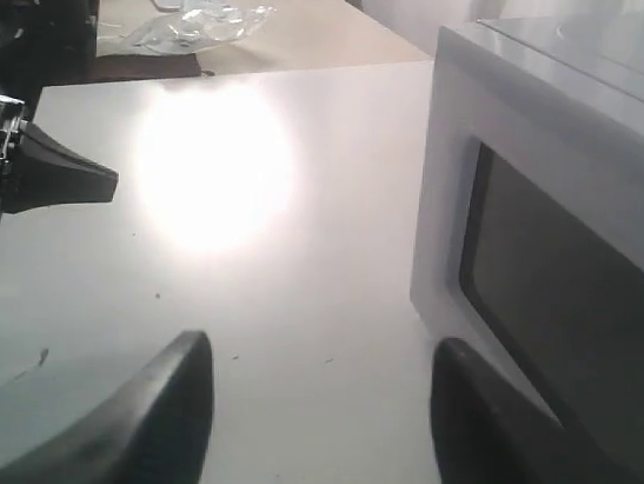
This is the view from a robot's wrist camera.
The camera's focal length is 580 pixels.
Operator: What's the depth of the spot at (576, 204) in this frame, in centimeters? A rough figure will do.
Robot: 27 cm
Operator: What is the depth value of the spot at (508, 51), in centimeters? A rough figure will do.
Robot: 31 cm
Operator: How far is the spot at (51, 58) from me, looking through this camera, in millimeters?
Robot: 1058 mm
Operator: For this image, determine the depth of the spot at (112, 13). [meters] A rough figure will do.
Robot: 1.27 m
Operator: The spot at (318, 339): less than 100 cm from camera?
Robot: yep
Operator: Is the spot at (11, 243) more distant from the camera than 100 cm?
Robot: nope
